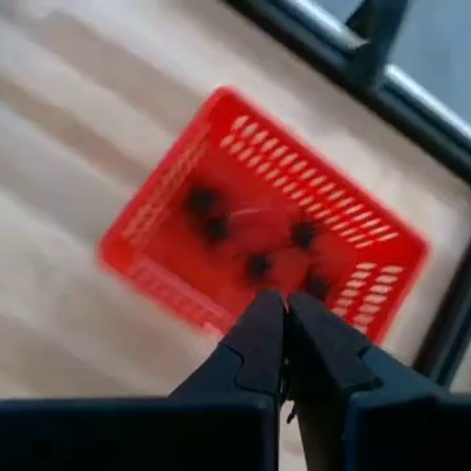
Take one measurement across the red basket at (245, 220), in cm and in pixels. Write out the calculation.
Actual size ~ 15.3 cm
Edges: (157, 167), (381, 337)
Size in pixels = sqrt((381 - 157)**2 + (337 - 167)**2) = 281 px
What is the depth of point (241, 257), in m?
0.277
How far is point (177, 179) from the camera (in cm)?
25.6
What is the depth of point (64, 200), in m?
0.255
